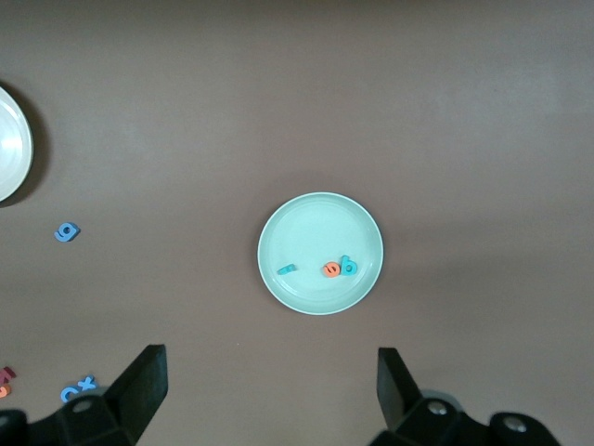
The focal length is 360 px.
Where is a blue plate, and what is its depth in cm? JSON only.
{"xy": [318, 228], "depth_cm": 58.3}
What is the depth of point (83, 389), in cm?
61.0
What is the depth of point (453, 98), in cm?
56.2
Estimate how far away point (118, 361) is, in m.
0.609
